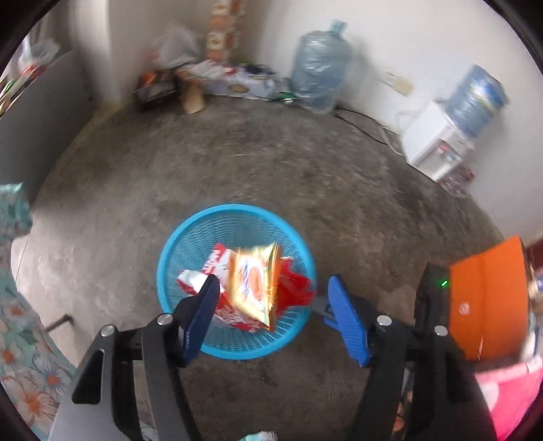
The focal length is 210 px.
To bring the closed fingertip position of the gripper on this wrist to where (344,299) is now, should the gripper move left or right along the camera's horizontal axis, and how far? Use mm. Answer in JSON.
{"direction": "right", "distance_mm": 36}

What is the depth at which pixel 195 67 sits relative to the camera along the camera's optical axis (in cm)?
67.7

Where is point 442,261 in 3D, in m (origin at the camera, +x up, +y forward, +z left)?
(-0.156, 0.730, -0.802)

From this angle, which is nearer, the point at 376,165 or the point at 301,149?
the point at 301,149

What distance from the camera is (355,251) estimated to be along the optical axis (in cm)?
63.0

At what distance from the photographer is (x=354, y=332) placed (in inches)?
3.04

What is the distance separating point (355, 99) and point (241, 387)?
1.381 meters

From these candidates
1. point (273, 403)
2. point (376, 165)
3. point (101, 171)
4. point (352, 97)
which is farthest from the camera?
point (352, 97)

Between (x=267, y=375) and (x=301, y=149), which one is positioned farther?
(x=301, y=149)

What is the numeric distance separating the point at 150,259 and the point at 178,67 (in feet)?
2.699

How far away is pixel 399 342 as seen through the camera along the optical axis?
6.0 cm

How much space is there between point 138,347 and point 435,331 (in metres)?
0.129

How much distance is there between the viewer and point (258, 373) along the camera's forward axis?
43.0cm

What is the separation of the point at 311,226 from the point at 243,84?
0.671m

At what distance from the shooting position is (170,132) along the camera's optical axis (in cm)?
65.0

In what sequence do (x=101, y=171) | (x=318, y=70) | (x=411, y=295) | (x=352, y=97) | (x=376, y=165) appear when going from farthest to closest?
1. (x=352, y=97)
2. (x=376, y=165)
3. (x=318, y=70)
4. (x=411, y=295)
5. (x=101, y=171)

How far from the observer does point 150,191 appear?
0.547 metres

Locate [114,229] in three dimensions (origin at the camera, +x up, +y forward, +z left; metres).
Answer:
(-0.004, 0.477, 0.451)

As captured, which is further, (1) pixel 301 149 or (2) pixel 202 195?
(1) pixel 301 149

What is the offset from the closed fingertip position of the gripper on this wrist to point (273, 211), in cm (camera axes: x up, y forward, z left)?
(8.5, 48.7, -0.4)

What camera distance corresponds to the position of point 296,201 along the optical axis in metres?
0.649

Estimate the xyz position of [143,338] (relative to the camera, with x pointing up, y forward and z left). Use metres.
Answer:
(-0.042, 0.061, 0.050)

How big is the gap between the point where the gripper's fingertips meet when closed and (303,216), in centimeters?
51.6

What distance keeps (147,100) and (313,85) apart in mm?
712

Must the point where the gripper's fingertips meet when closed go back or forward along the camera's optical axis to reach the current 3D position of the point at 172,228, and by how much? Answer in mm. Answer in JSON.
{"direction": "forward", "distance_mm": 395}

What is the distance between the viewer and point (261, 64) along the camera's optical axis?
853 millimetres

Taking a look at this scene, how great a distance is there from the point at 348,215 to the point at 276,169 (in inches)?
11.44
